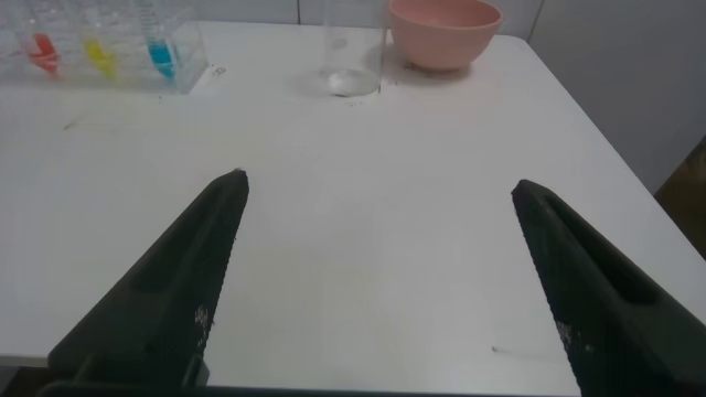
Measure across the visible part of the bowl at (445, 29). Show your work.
Real size ≈ 12.4 cm
Edges: (393, 35), (492, 35)
Size in pixels = 492 - 393 = 99 px
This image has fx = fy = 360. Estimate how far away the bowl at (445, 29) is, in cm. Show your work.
Distance from the camera = focal length * real size / size in pixels = 360 * 12.4 / 99 = 45.1 cm
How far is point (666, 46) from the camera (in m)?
0.608
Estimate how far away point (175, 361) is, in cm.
7.3
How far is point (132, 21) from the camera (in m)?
0.409
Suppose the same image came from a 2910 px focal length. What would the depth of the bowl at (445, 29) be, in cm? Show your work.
Distance from the camera = focal length * real size / size in pixels = 2910 * 12.4 / 99 = 364.5 cm
